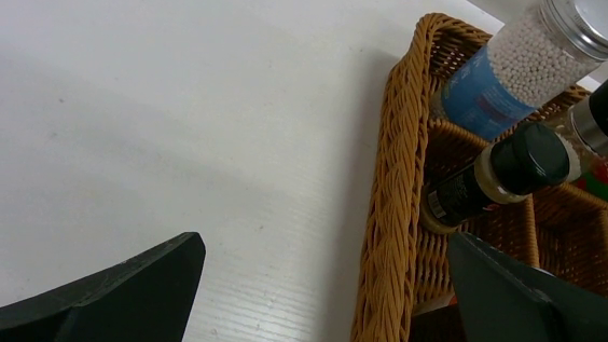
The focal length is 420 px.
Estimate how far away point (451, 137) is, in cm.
29.8
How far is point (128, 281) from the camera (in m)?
0.100
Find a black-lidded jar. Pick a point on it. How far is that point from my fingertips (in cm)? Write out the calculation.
Where the fingertips would meet: at (323, 242), depth ~ 14.9 cm
Black-lidded jar: at (525, 163), depth ~ 23.4 cm
Ahead = object depth - fingertip depth = 23.4 - 14.9 = 8.5 cm
Right of the fingertips ~ 11.0 cm
Down from the fingertips ~ -3.5 cm
Straight-line distance = sqrt(ahead**2 + right**2 + down**2) = sqrt(8.5**2 + 11.0**2 + (-3.5)**2) = 14.3 cm
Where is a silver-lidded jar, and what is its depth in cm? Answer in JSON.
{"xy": [574, 27], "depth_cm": 23.5}
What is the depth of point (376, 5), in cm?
41.9
